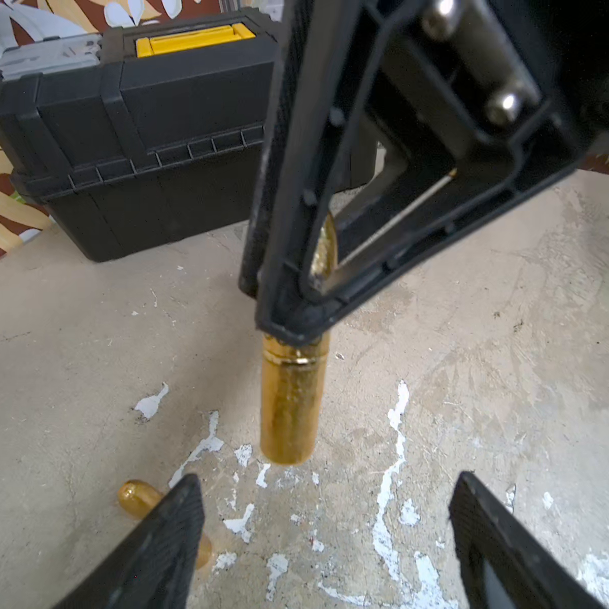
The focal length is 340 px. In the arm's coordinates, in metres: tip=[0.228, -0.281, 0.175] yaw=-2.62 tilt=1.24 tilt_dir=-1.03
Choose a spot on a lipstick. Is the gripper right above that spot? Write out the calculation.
Lipstick: pixel (293, 407)
Spot straight below the gripper: (347, 582)
Error right in the image ≈ -0.010 m
Error up in the image ≈ 0.017 m
Image right, in the arm's axes = (cos(yaw), sin(yaw)) = (cos(-2.62), sin(-2.62)) = (-0.867, -0.498)
Image up, in the arm's axes = (-sin(yaw), cos(yaw)) = (0.498, -0.867)
Move = error right × image right + error up × image up = -0.010 × (-0.867, -0.498) + 0.017 × (0.498, -0.867) = (0.017, -0.010) m
Target = tip + move = (0.228, -0.281) + (0.017, -0.010) = (0.245, -0.291) m
Length of the move = √(0.017² + (-0.010)²) = 0.01972 m
Lined up (within 0.02 m)? 0.01972 < 0.02, so yes
